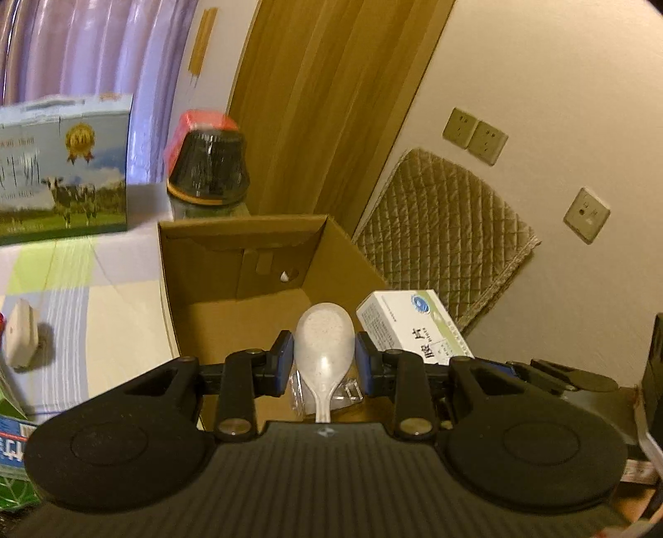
[INFO] the point at <512, 110> distance to camera: 55.7 cm.
[INFO] the cardboard box seen at <243, 265> z-depth: 36.7 cm.
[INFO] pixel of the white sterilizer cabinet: Not visible.
